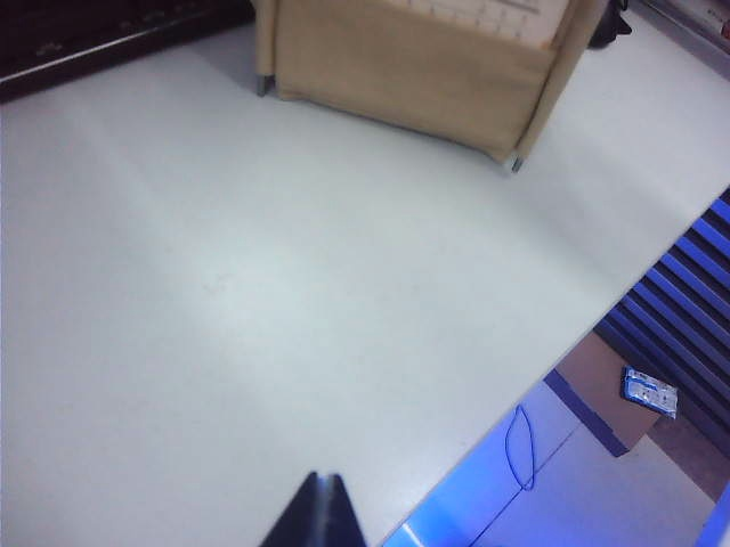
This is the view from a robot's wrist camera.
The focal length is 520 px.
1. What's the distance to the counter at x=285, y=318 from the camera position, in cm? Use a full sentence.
The counter at x=285, y=318 appears at a camera distance of 27.5 centimeters.
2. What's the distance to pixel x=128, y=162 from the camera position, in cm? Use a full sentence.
Pixel x=128, y=162 appears at a camera distance of 30.9 centimeters.
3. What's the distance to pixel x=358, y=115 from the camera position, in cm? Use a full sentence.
Pixel x=358, y=115 appears at a camera distance of 37.4 centimeters.
